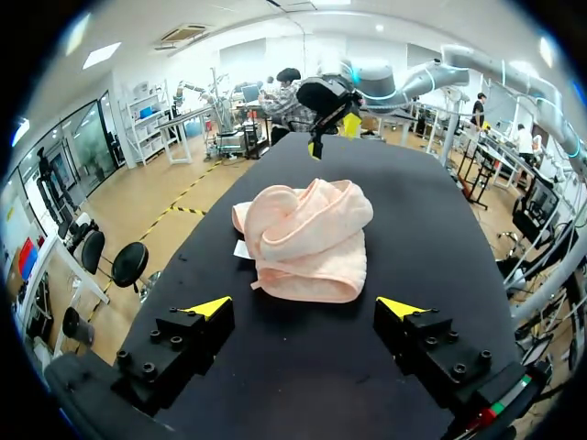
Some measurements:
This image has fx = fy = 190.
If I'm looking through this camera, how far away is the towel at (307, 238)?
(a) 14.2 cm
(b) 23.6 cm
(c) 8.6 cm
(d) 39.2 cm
b
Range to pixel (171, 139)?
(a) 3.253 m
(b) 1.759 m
a
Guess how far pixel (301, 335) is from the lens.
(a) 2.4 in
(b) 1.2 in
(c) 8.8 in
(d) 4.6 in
c
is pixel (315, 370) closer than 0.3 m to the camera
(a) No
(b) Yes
b
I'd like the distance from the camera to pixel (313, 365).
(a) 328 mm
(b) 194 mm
b
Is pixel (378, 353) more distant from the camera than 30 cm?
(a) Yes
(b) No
b
